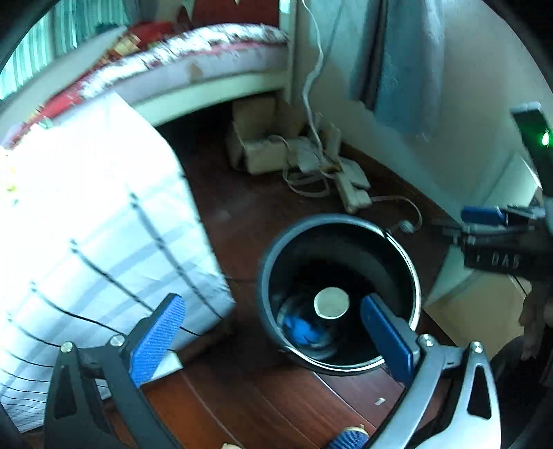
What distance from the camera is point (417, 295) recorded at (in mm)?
240

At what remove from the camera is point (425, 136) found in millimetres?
383

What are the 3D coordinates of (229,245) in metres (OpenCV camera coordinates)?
(-0.116, 0.028, 0.590)

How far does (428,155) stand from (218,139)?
0.92 metres

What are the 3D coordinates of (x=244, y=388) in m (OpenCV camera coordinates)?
(-0.057, 0.331, 0.369)

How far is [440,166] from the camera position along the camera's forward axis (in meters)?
0.51

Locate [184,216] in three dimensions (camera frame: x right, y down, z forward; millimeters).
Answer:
(-55, -12, 127)

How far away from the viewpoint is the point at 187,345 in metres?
0.33

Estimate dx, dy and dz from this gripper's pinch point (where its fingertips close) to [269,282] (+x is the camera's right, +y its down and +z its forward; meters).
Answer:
(-0.001, 0.027, 0.144)

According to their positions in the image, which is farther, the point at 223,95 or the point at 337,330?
the point at 223,95

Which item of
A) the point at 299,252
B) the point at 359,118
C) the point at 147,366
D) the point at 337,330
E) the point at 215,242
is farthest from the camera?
the point at 359,118

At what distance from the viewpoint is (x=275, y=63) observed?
649 millimetres

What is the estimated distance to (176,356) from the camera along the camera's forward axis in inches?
12.76

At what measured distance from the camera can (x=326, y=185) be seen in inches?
28.44

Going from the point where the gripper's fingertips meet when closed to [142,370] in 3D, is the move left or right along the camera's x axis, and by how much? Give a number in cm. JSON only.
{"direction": "left", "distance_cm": 5.1}

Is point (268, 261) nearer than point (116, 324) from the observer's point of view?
No

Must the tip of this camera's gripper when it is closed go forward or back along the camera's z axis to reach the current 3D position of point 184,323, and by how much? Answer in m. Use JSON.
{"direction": "forward", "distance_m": 0.087}

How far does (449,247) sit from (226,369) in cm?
81.2

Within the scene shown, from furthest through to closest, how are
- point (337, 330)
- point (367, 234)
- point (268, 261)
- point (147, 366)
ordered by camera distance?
point (337, 330) → point (367, 234) → point (268, 261) → point (147, 366)

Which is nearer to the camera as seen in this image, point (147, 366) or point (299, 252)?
point (147, 366)

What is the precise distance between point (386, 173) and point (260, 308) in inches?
28.64

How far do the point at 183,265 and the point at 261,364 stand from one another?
365 millimetres

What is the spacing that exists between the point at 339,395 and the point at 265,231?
0.48m

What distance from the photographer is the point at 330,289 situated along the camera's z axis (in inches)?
15.65

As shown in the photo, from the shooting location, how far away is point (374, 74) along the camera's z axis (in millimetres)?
401

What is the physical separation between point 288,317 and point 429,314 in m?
0.40

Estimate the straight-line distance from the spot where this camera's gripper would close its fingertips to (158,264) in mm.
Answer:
80
